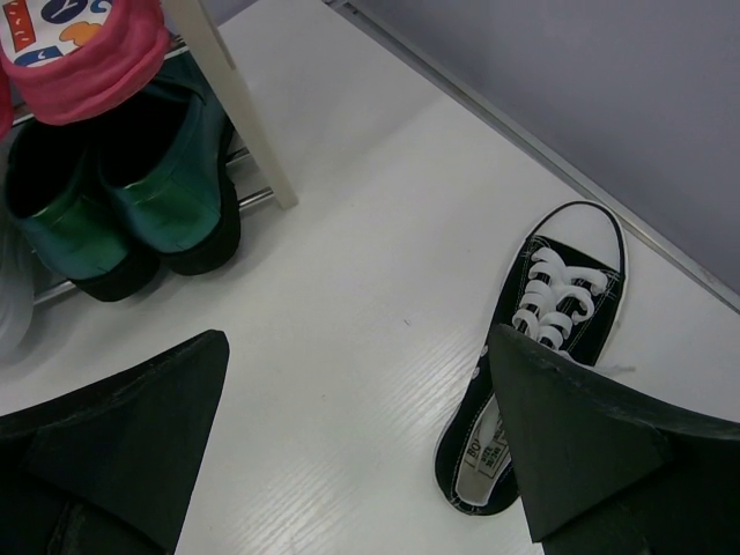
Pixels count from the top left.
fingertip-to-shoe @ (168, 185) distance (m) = 0.239
